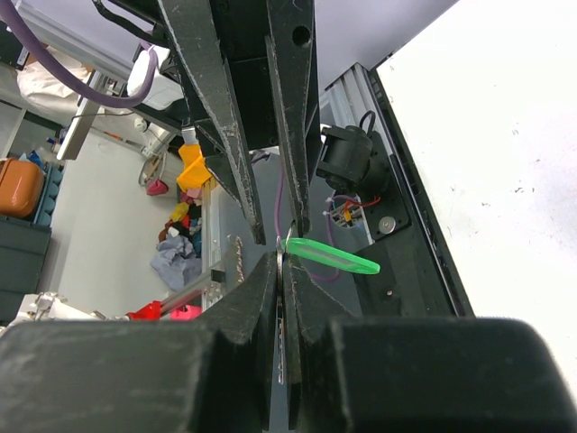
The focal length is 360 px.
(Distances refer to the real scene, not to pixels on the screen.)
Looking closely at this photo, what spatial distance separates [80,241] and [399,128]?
233.2 cm

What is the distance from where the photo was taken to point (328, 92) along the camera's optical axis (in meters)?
0.79

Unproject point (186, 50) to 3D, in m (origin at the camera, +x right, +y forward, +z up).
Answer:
(-0.042, 0.147, 0.068)

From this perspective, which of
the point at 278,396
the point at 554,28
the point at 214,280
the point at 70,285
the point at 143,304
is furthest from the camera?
the point at 143,304

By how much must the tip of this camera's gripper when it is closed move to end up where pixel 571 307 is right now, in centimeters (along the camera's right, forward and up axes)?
(30.6, 22.4, -7.9)

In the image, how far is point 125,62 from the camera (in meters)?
0.66

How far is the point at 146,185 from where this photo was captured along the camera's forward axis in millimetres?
2874

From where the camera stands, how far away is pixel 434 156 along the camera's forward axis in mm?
549

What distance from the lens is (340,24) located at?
66.2cm

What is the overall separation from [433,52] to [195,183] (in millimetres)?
738

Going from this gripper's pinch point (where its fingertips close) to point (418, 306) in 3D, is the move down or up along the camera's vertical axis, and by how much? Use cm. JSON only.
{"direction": "down", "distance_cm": 10.8}

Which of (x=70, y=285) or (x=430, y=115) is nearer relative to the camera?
(x=430, y=115)

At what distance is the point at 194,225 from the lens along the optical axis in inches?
105.77

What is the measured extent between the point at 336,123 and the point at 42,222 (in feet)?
7.29

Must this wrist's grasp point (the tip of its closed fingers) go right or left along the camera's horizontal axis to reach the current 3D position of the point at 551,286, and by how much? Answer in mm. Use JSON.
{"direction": "right", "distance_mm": 298}

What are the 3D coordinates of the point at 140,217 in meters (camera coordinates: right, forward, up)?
(-1.130, 2.730, -0.020)

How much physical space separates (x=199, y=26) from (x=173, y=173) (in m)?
2.86

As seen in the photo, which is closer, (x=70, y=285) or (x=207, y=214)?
(x=207, y=214)

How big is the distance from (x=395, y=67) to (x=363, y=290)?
1.380 ft

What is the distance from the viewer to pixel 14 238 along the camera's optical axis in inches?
77.30

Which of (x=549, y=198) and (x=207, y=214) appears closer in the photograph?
(x=549, y=198)

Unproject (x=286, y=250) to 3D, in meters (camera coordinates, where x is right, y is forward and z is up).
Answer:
(0.000, 0.151, -0.015)

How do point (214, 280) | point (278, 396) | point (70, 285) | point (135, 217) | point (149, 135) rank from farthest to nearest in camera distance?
1. point (135, 217)
2. point (70, 285)
3. point (149, 135)
4. point (214, 280)
5. point (278, 396)

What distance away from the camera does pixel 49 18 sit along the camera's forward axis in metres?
0.58

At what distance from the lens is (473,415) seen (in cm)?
2.9

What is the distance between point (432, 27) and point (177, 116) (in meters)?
0.47

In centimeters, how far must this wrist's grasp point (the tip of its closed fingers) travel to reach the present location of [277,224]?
60.1
